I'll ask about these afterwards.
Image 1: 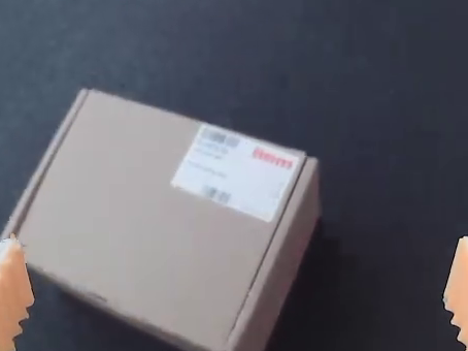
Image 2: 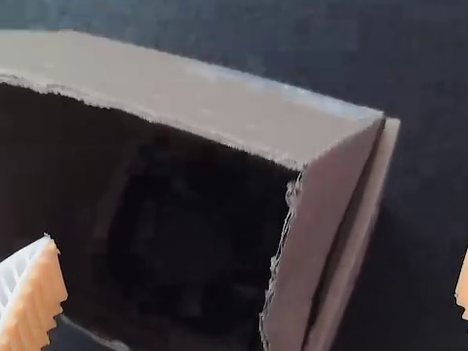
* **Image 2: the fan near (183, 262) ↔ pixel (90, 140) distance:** 8.6 centimeters.
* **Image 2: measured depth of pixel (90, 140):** 29.5 centimeters.
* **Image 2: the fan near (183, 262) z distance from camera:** 28.7 centimeters.
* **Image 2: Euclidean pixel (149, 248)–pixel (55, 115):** 9.0 centimeters.
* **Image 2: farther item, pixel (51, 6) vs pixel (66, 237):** Pixel (51, 6).
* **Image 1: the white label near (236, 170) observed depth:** 34.2 centimeters.
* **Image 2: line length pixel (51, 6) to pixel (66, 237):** 20.7 centimeters.
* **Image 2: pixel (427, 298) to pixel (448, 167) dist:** 7.7 centimeters.
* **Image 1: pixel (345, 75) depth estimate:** 47.3 centimeters.
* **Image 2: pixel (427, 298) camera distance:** 26.8 centimeters.
